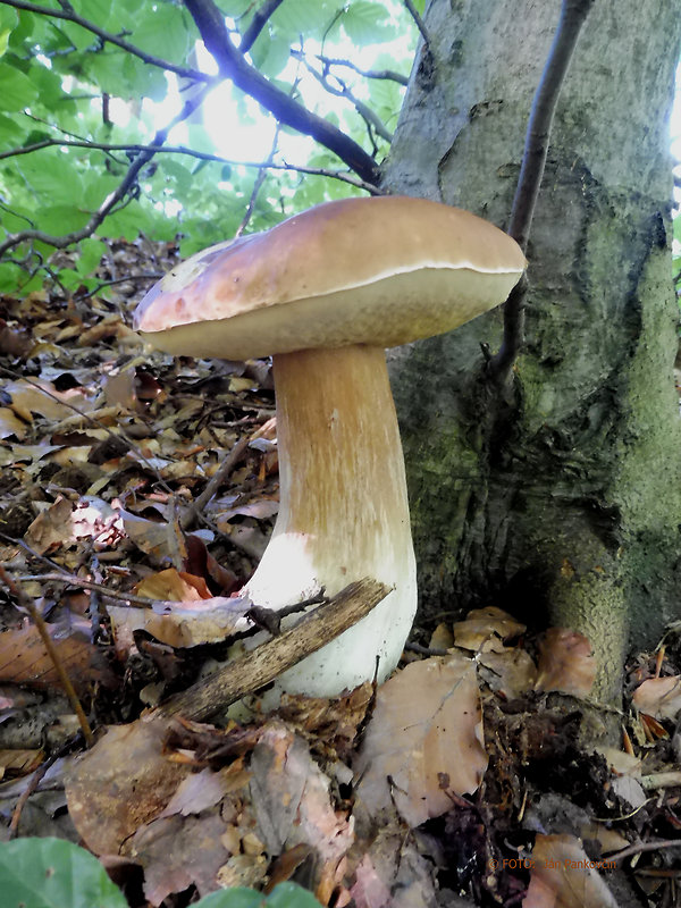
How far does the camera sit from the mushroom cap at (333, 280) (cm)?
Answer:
20.8 cm.
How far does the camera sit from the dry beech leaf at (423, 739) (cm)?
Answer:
25.2 cm.
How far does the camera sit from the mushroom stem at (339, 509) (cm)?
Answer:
28.3 cm.
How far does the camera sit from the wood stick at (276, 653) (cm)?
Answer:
24.9 cm.
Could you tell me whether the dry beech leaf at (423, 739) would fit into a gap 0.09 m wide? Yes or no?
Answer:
yes
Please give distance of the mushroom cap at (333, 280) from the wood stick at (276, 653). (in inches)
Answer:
I'd say 5.4 in.
